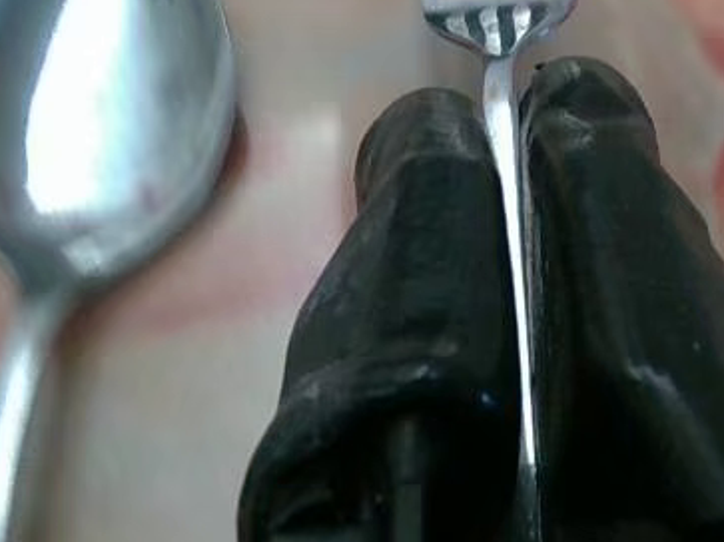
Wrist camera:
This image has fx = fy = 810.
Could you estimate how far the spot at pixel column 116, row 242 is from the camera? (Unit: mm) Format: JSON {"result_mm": 106}
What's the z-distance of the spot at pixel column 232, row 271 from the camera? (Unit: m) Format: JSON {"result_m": 0.11}
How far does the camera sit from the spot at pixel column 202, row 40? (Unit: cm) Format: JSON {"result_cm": 12}
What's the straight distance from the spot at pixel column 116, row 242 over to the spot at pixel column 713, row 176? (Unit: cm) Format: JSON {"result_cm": 9}
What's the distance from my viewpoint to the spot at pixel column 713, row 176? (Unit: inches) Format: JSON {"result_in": 5}
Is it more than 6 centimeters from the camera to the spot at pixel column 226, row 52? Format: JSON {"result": true}
